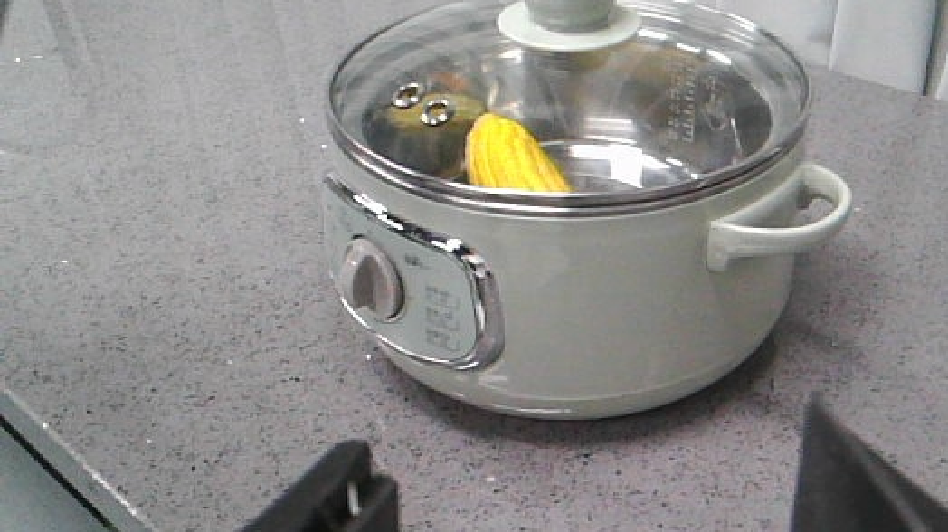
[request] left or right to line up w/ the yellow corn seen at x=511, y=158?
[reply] Left.
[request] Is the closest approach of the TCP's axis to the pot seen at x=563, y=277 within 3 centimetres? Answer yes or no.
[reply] No.
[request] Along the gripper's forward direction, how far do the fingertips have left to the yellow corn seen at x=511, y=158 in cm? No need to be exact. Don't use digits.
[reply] Thirty-six centimetres.
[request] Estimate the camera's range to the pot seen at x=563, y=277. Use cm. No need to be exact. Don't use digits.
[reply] Thirty-seven centimetres.
